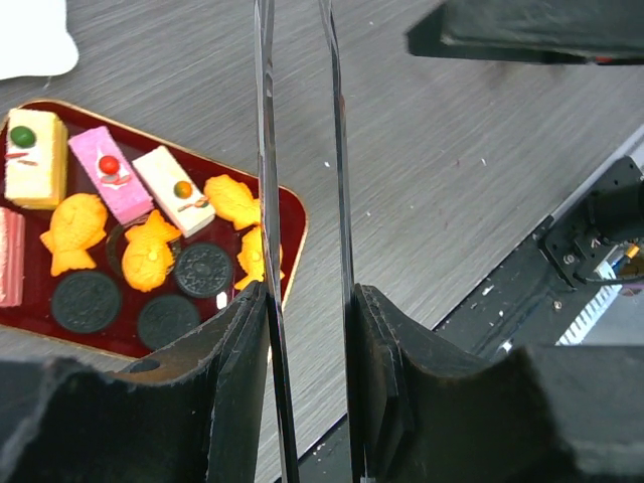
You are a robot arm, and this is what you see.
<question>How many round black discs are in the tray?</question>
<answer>There are three round black discs in the tray.</answer>
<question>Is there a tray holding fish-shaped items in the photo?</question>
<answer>Yes, a tray on the table holds orange-yellow fish-shaped items.</answer>
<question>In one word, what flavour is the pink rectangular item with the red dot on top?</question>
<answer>Can't tell.</answer>
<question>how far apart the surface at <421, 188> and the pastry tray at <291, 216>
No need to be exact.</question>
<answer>Looks like 0.15 m.</answer>
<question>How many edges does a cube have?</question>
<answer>Twelve edges.</answer>
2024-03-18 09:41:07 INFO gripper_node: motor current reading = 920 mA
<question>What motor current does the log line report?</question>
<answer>The log line reports a motor current of 920 mA.</answer>
